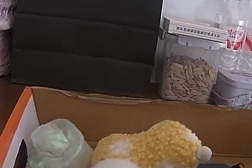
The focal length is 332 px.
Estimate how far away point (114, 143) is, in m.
0.296
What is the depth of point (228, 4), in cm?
62.1
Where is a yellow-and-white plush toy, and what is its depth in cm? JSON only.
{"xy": [140, 160], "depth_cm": 28.0}
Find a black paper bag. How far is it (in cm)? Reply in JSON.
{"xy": [93, 3], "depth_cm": 54.4}
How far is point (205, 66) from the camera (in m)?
0.579
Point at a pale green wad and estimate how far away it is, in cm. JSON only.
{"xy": [60, 152], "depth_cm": 29.3}
